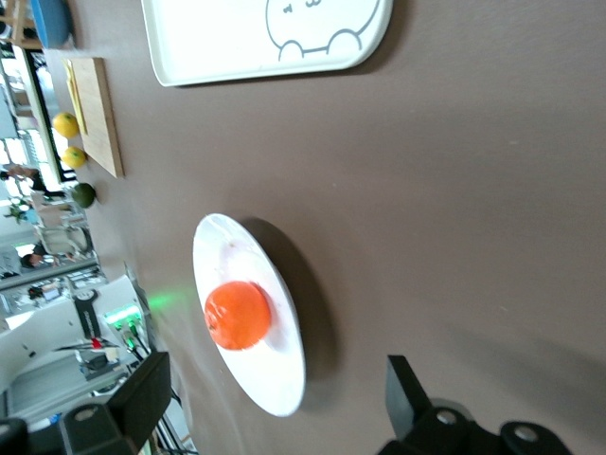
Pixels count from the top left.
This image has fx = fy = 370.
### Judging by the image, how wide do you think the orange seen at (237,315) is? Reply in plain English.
Maybe 2.7 inches.

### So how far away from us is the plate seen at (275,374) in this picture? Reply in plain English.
The depth is 15.9 inches.

